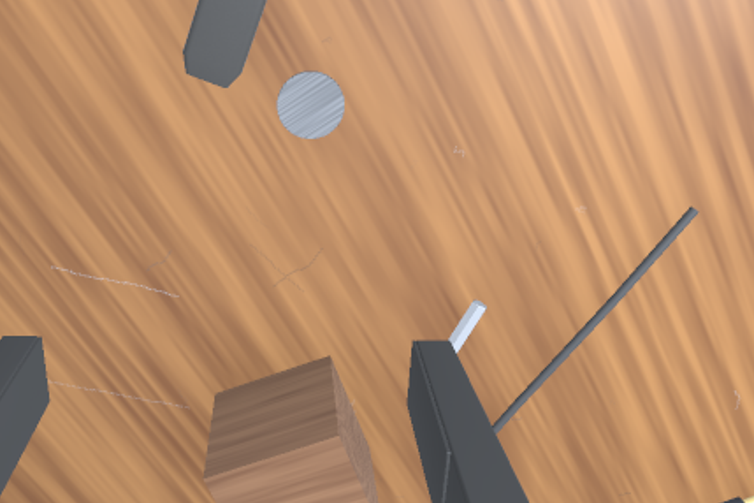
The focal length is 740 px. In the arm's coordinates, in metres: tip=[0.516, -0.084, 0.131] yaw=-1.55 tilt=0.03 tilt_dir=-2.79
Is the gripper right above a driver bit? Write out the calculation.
Driver bit: at (466, 324)
Going straight down, the gripper lands at: (253, 161)
Offset right in the picture ≈ 0.077 m
Offset up in the picture ≈ -0.059 m
Picture right, in the arm's axes = (cos(yaw), sin(yaw)) = (cos(-1.55), sin(-1.55)) = (0.021, -1.000)
Picture up, in the arm's axes = (-sin(yaw), cos(yaw)) = (1.000, 0.021)
Move = offset right × picture right + offset up × picture up = 0.077 × (0.021, -1.000) + (-0.059) × (1.000, 0.021) = (-0.057, -0.078) m
New position = tip + move = (0.516, -0.084) + (-0.057, -0.078) = (0.459, -0.162) m
Distance to move = √((-0.057)² + (-0.078)²) = 0.097 m
Lined up (within 0.02 m)? 0.097 ≥ 0.02, so no
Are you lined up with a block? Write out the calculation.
Block: at (292, 466)
Going straight down, the gripper lands at: (253, 161)
Offset right in the picture ≈ 0.013 m
Offset up in the picture ≈ -0.087 m
Picture right, in the arm's axes = (cos(yaw), sin(yaw)) = (cos(-1.55), sin(-1.55)) = (0.021, -1.000)
Picture up, in the arm's axes = (-sin(yaw), cos(yaw)) = (1.000, 0.021)
Move = offset right × picture right + offset up × picture up = 0.013 × (0.021, -1.000) + (-0.087) × (1.000, 0.021) = (-0.087, -0.015) m
New position = tip + move = (0.516, -0.084) + (-0.087, -0.015) = (0.429, -0.099) m
Distance to move = √((-0.087)² + (-0.015)²) = 0.088 m
Lined up (within 0.02 m)? 0.088 ≥ 0.02, so no
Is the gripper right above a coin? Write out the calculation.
Coin: at (310, 104)
Going straight down, the gripper lands at: (253, 161)
Offset right in the picture ≈ 0.018 m
Offset up in the picture ≈ 0.020 m
Picture right, in the arm's axes = (cos(yaw), sin(yaw)) = (cos(-1.55), sin(-1.55)) = (0.021, -1.000)
Picture up, in the arm's axes = (-sin(yaw), cos(yaw)) = (1.000, 0.021)
Move = offset right × picture right + offset up × picture up = 0.018 × (0.021, -1.000) + 0.020 × (1.000, 0.021) = (0.020, -0.018) m
New position = tip + move = (0.516, -0.084) + (0.020, -0.018) = (0.536, -0.102) m
Distance to move = √(0.020² + (-0.018)²) = 0.027 m
Lined up (within 0.02 m)? 0.027 ≥ 0.02, so no
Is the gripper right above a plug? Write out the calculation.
Plug: at (229, 13)
Going straight down, the gripper lands at: (253, 161)
Offset right in the picture ≈ -0.006 m
Offset up in the picture ≈ 0.048 m
Picture right, in the arm's axes = (cos(yaw), sin(yaw)) = (cos(-1.55), sin(-1.55)) = (0.021, -1.000)
Picture up, in the arm's axes = (-sin(yaw), cos(yaw)) = (1.000, 0.021)
Move = offset right × picture right + offset up × picture up = -0.006 × (0.021, -1.000) + 0.048 × (1.000, 0.021) = (0.048, 0.007) m
New position = tip + move = (0.516, -0.084) + (0.048, 0.007) = (0.564, -0.077) m
Distance to move = √(0.048² + 0.007²) = 0.049 m
Lined up (within 0.02 m)? 0.049 ≥ 0.02, so no
